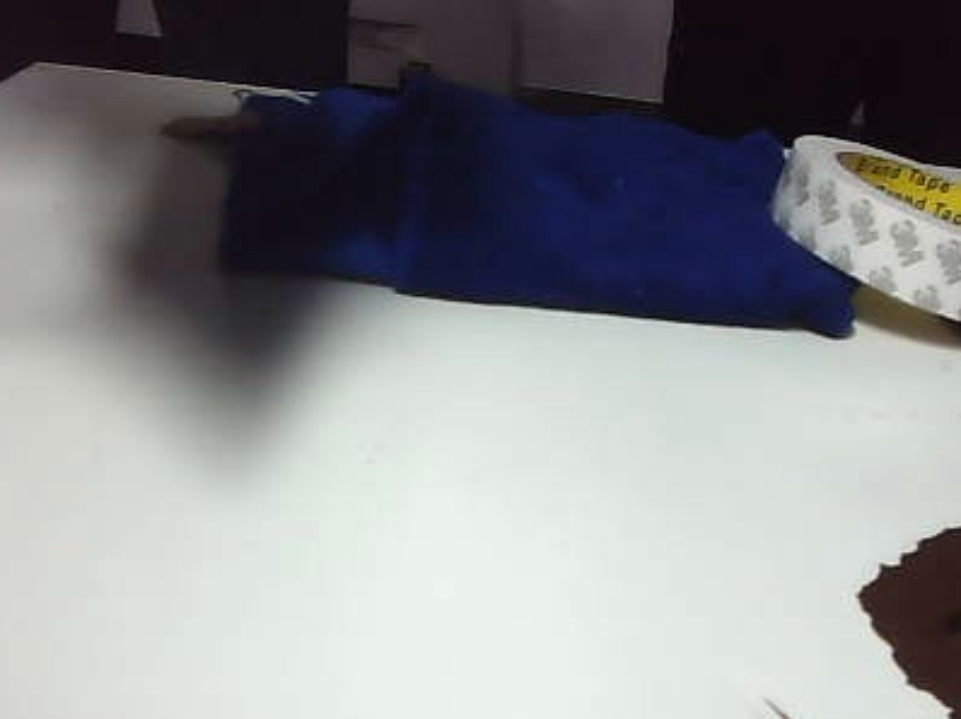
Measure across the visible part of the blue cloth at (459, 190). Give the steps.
True span ~ 19.9 cm
Edge pixels: (234, 162), (780, 230)
Span in pixels = sqrt((780 - 234)**2 + (230 - 162)**2) = 550 px
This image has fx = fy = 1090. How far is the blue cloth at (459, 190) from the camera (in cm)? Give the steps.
Distance from the camera = focal length * true span / span in pixels = 1090 * 19.9 / 550 = 39.4 cm
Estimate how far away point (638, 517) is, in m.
0.252
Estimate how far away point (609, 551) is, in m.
0.240
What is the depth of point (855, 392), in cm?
32.7
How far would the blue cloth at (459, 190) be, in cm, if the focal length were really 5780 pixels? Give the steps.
Distance from the camera = focal length * true span / span in pixels = 5780 * 19.9 / 550 = 209.1 cm
